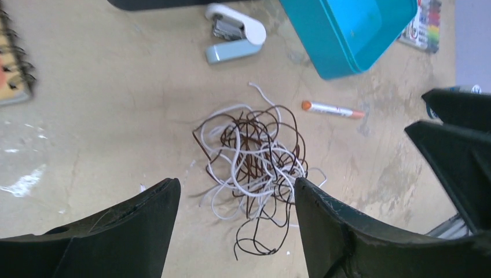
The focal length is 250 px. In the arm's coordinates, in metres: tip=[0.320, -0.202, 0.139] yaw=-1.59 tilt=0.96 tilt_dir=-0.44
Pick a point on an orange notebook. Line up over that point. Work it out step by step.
Orange notebook: at (15, 79)
Going straight down, the gripper lands at: (178, 166)
Gap right in the image: about -0.123 m
Gap up in the image: about 0.070 m
Image right, in the arm's axes = (cos(yaw), sin(yaw)) = (cos(-1.59), sin(-1.59)) = (-0.019, -1.000)
Image up, in the arm's axes = (-sin(yaw), cos(yaw)) = (1.000, -0.019)
Move = gap right * image right + gap up * image up = -0.123 * (-0.019, -1.000) + 0.070 * (1.000, -0.019) = (0.072, 0.122) m
Target = tip + move = (0.320, -0.202) + (0.072, 0.122) = (0.392, -0.080) m
Length of the move = sqrt(0.072^2 + 0.122^2) = 0.142 m
Lined up to begin with (within 0.02 m)? 0.142 >= 0.02, so no
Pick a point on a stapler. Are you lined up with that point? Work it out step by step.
Stapler: at (237, 28)
Going straight down, the gripper lands at: (178, 166)
Gap right in the image: about 0.052 m
Gap up in the image: about 0.145 m
Image right, in the arm's axes = (cos(yaw), sin(yaw)) = (cos(-1.59), sin(-1.59)) = (-0.019, -1.000)
Image up, in the arm's axes = (-sin(yaw), cos(yaw)) = (1.000, -0.019)
Move = gap right * image right + gap up * image up = 0.052 * (-0.019, -1.000) + 0.145 * (1.000, -0.019) = (0.144, -0.055) m
Target = tip + move = (0.320, -0.202) + (0.144, -0.055) = (0.464, -0.257) m
Length of the move = sqrt(0.144^2 + (-0.055)^2) = 0.154 m
Lined up (within 0.02 m)? 0.154 >= 0.02, so no
